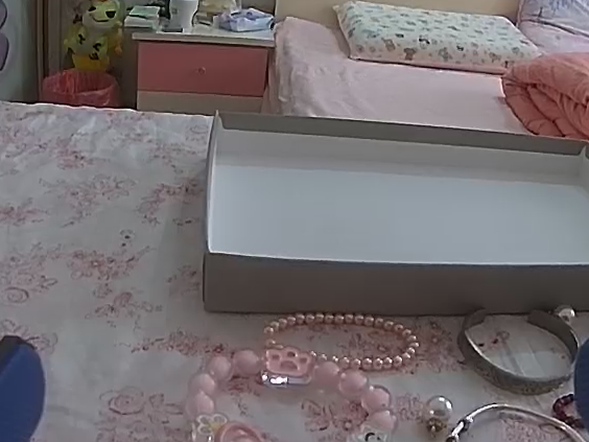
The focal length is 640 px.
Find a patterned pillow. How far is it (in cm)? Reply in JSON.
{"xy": [380, 31], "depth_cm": 198.5}
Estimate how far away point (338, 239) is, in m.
0.400
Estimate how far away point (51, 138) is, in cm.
49.7
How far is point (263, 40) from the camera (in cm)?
207.7
